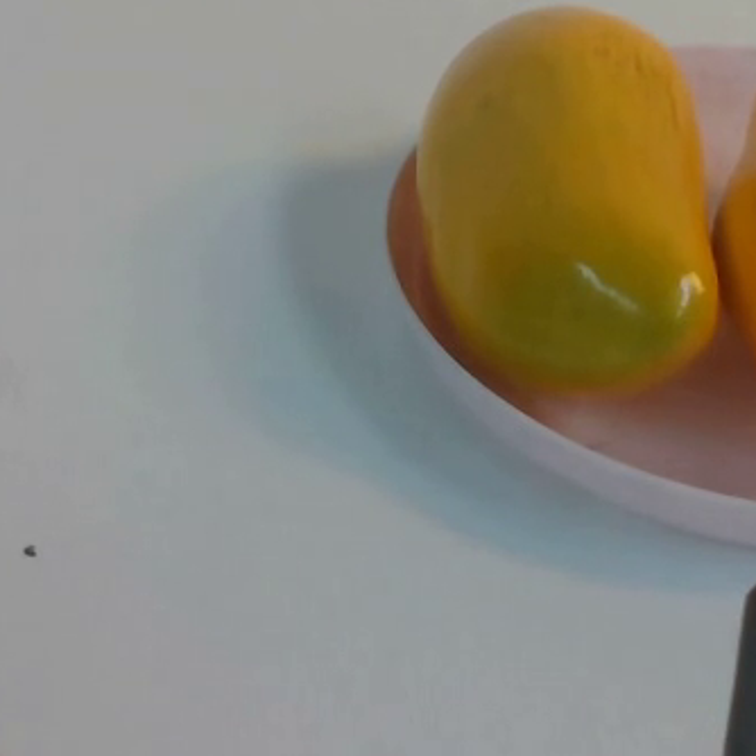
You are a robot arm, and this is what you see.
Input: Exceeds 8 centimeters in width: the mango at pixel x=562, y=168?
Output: Nope.
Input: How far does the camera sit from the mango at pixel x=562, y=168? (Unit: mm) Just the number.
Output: 284
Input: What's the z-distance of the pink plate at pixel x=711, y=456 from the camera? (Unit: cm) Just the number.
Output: 29.4
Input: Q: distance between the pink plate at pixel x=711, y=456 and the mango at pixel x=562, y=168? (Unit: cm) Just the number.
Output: 7.0
